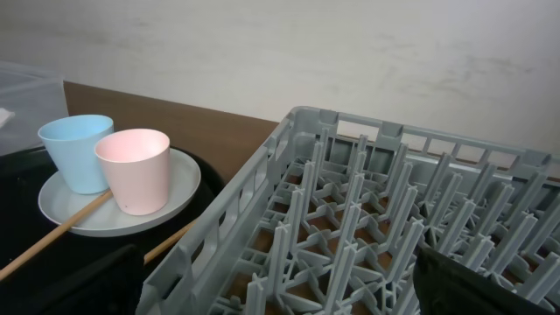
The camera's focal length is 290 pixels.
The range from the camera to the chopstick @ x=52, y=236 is 28 centimeters.
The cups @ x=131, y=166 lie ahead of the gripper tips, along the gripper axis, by 18 centimeters.
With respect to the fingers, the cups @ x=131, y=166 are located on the left.
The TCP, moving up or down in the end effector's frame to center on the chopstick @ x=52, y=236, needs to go 12 centimeters down.
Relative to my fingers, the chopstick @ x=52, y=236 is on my left.
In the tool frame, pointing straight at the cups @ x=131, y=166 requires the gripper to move down.
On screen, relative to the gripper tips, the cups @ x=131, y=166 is higher.
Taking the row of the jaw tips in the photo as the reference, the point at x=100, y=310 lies below it.
